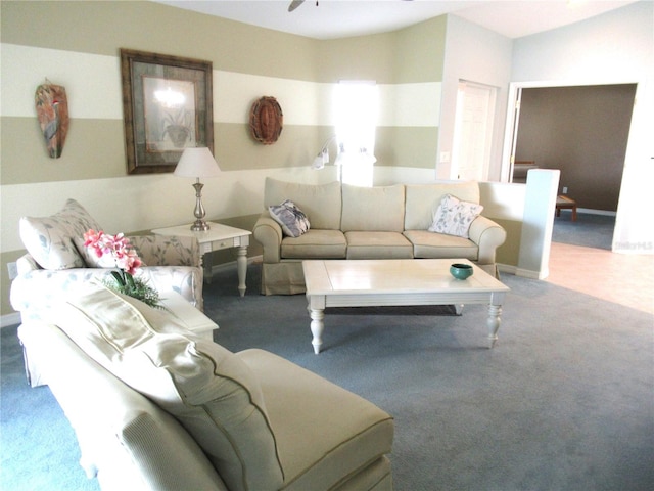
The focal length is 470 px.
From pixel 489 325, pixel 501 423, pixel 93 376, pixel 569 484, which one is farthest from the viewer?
pixel 489 325

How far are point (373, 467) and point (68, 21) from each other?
3.60 m

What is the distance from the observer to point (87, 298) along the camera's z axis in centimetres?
141

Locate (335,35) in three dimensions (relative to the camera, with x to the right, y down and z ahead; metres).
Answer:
(0.10, -2.38, 5.26)

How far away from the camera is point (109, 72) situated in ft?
12.0

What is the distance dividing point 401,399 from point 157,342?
5.84 feet

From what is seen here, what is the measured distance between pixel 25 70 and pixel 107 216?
1.18 meters

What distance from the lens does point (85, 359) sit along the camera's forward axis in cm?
118

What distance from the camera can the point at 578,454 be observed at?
2.11 m

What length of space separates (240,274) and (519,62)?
4.71 meters

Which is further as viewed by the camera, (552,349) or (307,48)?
(307,48)

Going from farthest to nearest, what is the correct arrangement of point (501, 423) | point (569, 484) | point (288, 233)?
point (288, 233), point (501, 423), point (569, 484)

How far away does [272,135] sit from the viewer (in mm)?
5000

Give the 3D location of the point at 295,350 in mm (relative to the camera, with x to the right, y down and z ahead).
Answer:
(-208, 699, 3104)

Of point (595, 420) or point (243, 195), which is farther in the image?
point (243, 195)

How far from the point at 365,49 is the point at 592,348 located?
13.2 ft

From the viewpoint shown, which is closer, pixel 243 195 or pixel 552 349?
pixel 552 349

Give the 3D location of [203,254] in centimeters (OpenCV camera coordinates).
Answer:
(-108, 8, 408)

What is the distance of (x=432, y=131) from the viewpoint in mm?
5344

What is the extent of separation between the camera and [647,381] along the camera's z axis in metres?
2.77

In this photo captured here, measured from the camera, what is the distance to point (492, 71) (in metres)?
5.88

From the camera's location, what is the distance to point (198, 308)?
2707mm

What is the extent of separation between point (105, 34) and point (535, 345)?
12.9ft
